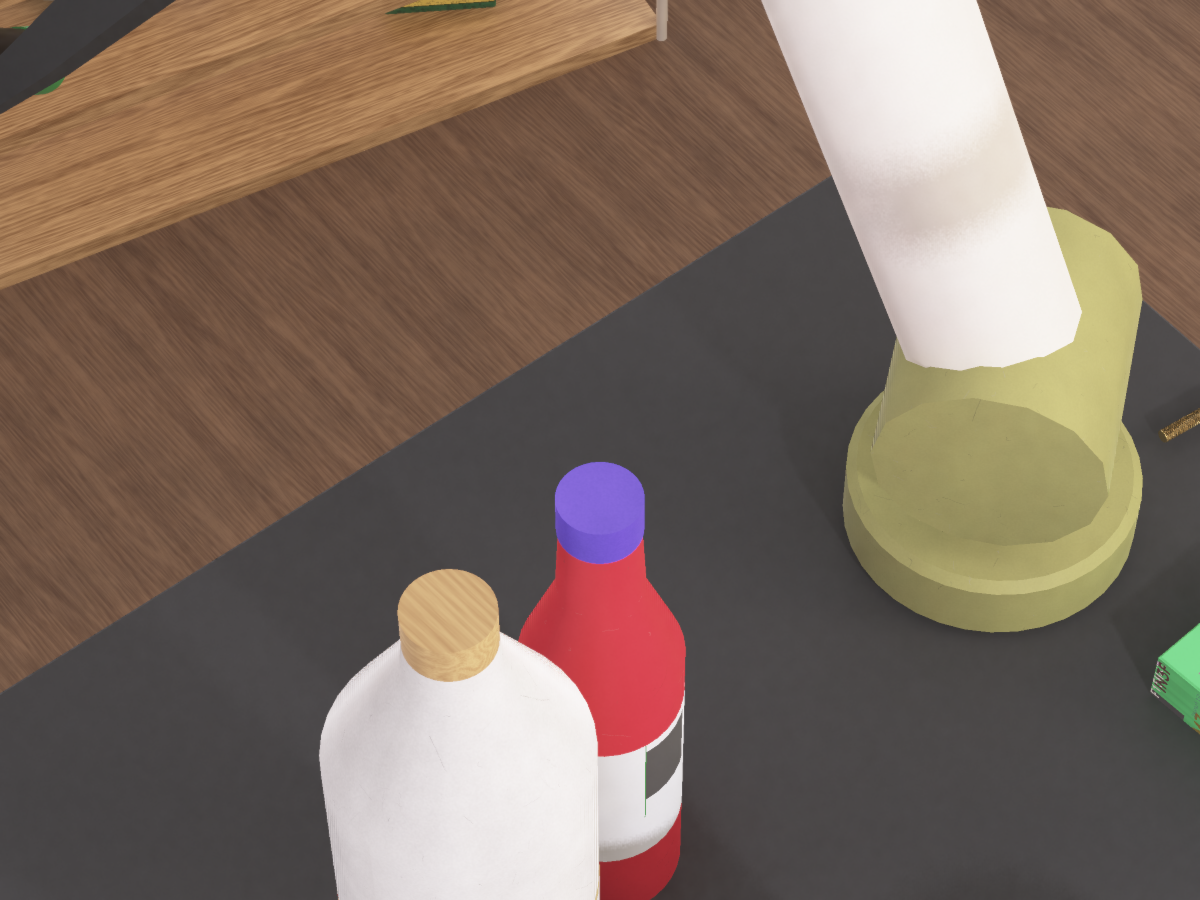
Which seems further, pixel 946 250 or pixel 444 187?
pixel 444 187

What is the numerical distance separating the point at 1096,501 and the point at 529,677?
340 mm

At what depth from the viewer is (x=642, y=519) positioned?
112.3 cm

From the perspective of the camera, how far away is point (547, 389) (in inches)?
56.72

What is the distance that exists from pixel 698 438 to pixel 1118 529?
0.609 feet

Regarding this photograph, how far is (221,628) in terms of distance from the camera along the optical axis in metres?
1.368

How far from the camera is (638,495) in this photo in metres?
1.122

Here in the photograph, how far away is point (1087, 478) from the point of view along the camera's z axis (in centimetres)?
128.1

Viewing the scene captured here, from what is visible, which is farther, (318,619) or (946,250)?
(318,619)

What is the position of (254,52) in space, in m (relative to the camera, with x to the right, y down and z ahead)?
(-0.249, -0.286, 2.416)

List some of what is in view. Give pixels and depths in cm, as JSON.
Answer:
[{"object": "bolt", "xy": [1179, 426], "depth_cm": 141.5}]

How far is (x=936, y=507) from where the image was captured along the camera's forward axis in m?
1.318

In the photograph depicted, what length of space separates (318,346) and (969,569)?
3.809 ft

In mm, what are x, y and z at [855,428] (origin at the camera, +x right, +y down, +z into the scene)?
(106, -9, 1388)

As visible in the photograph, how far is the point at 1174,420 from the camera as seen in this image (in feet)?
4.687

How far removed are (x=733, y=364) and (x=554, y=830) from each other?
441 millimetres

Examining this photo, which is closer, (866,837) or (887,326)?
(866,837)

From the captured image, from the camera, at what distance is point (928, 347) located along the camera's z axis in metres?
1.268
